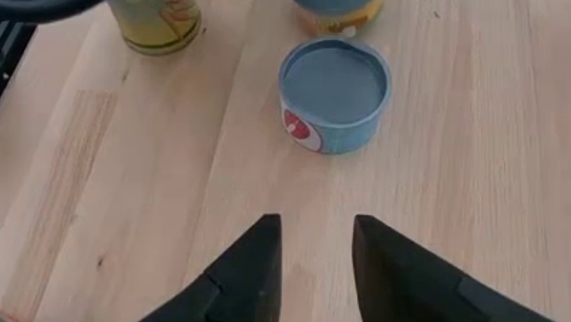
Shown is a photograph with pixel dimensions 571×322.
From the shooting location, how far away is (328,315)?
24.2 centimetres

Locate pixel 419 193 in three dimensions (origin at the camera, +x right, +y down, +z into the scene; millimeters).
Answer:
(78, 19, 273)

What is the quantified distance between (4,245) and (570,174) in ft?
1.286

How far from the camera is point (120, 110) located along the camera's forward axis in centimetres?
34.9

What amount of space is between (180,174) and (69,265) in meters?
0.093

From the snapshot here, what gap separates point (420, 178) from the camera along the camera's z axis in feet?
0.908

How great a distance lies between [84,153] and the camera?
334mm

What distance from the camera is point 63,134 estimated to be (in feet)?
1.120

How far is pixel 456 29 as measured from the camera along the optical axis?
325 mm

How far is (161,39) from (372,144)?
180 millimetres

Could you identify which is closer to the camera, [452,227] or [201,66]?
[452,227]

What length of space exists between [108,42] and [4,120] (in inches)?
3.97

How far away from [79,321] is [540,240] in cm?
27.8

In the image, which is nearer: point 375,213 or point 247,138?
point 375,213

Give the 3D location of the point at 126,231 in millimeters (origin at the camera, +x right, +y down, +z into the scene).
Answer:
(-107, 47, 308)

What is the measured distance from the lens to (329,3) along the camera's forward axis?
298 millimetres

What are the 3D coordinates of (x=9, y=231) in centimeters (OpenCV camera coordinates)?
(-18.8, 4.8, 30.9)

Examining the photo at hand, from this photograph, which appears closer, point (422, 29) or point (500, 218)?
point (500, 218)

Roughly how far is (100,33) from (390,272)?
370 mm

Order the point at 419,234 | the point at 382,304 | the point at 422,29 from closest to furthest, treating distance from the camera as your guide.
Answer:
the point at 382,304 < the point at 419,234 < the point at 422,29

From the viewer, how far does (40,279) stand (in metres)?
0.295

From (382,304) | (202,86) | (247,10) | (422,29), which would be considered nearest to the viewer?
(382,304)

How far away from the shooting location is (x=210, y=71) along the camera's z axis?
0.363 metres
